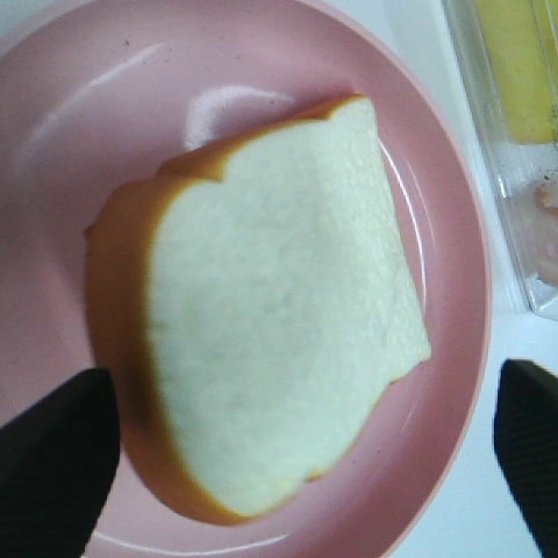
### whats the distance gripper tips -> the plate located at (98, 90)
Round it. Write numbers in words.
five inches

